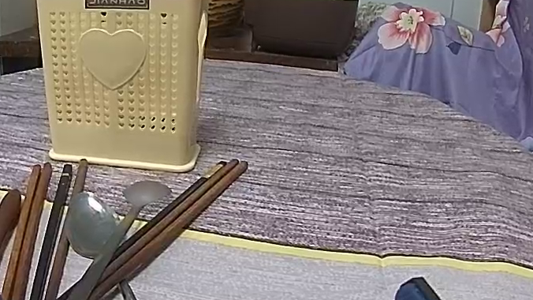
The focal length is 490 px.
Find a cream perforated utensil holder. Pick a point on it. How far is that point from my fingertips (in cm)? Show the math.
Where the fingertips would meet: pixel (202, 279), depth: about 12.9 cm
Cream perforated utensil holder: pixel (124, 47), depth: about 37.8 cm
Ahead = object depth - fingertip depth = 37.8 - 12.9 = 24.9 cm
Right of the fingertips: about -5.9 cm
Down from the fingertips: about -11.5 cm
Straight-line distance = sqrt(ahead^2 + right^2 + down^2) = sqrt(24.9^2 + (-5.9)^2 + (-11.5)^2) = 28.1 cm
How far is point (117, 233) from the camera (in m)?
0.296
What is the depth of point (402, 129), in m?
0.534
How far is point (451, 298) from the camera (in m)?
0.250
